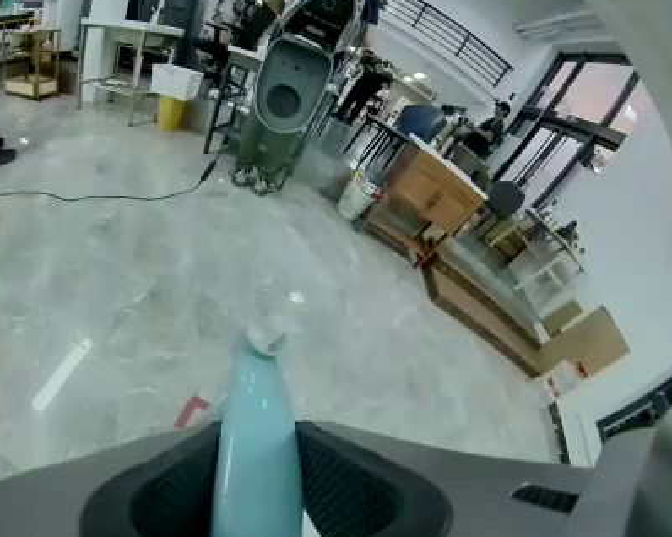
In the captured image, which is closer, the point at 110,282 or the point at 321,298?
the point at 110,282

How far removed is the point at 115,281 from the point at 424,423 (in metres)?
1.43

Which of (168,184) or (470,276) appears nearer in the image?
(168,184)

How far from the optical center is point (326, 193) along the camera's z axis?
84.89 inches

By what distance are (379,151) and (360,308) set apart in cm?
164.1

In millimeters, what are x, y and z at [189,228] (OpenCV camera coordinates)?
(-659, -203, 1045)

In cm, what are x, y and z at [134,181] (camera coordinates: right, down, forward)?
(-102.2, -50.7, 104.8)

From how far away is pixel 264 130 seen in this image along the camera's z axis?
1.41 m

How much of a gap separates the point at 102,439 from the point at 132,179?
49.78 inches

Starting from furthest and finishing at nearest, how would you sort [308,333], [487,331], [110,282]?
1. [487,331]
2. [308,333]
3. [110,282]

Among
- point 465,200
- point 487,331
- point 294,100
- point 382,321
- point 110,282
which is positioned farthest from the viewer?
point 487,331

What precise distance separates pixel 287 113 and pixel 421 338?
1.41 m

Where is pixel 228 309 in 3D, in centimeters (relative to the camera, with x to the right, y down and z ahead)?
(-39.5, 15.2, 88.0)

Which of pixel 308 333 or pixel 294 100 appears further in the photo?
pixel 294 100

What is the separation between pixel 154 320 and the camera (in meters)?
0.67

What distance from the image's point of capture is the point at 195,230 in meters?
1.06

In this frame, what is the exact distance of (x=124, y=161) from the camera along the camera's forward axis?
1.11m

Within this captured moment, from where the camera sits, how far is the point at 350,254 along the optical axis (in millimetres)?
1683

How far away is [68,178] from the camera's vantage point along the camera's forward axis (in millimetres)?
804

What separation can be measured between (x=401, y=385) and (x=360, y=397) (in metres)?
0.28

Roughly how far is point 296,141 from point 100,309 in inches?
55.64

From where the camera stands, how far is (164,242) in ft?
2.98

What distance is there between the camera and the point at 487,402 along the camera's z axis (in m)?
1.52
